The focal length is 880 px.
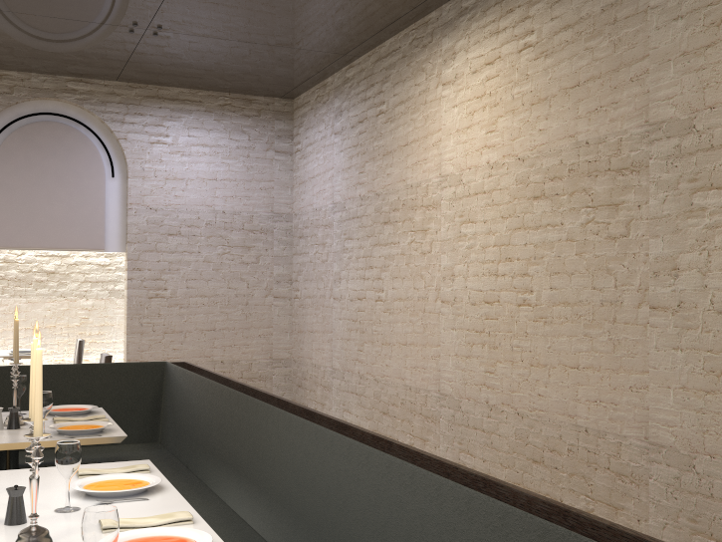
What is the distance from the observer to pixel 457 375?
6.92m

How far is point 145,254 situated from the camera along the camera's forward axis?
1026 centimetres

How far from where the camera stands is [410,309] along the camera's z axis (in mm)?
7738

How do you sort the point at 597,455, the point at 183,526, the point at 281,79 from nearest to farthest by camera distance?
the point at 183,526, the point at 597,455, the point at 281,79

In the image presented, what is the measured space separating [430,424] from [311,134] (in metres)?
4.30

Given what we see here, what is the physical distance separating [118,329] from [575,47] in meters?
7.83

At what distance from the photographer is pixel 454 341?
6973 mm

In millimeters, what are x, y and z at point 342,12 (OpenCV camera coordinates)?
(-157, -2187, 7502)

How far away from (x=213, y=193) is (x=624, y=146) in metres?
6.41

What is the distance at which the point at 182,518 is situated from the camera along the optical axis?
9.26 ft

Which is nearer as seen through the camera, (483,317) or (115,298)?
(483,317)

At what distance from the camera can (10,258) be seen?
11117 mm

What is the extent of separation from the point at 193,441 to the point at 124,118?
5917mm

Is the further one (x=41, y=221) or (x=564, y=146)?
(x=41, y=221)

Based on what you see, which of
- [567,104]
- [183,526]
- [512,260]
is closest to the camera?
[183,526]

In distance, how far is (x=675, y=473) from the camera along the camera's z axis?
4.63 metres

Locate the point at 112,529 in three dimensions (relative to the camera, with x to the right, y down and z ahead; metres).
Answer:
(-0.58, 0.60, 2.08)

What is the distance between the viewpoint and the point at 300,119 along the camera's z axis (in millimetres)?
10703

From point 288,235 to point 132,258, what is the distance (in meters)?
1.86

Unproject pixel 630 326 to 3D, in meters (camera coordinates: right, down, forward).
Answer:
(1.55, 0.32, 4.99)

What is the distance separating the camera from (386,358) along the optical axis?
821 centimetres

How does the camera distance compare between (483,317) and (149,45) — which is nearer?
(483,317)

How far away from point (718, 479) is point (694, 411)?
361mm
